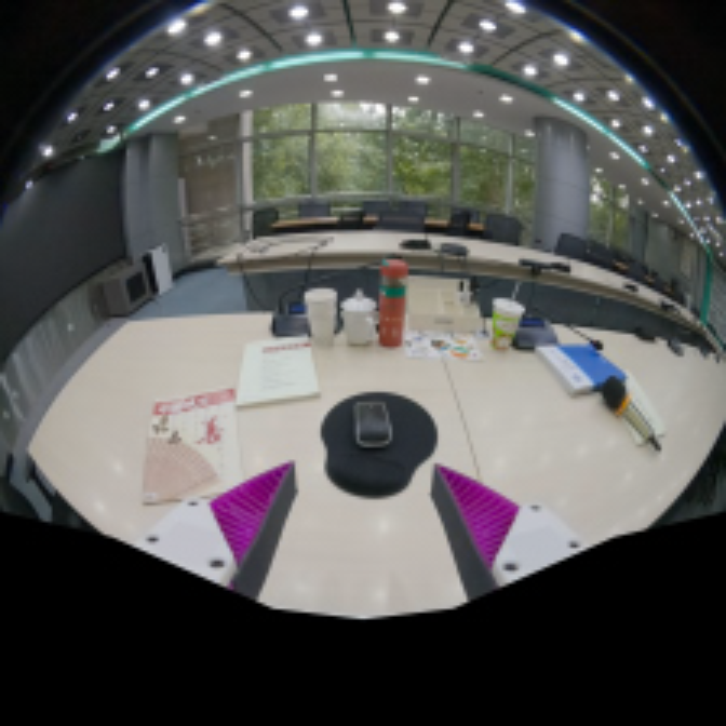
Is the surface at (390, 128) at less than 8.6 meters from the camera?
yes

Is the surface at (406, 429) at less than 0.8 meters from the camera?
yes

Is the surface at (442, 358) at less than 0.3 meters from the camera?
no

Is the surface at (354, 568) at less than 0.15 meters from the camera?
no

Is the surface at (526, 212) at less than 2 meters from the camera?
no

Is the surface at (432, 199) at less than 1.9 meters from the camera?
no

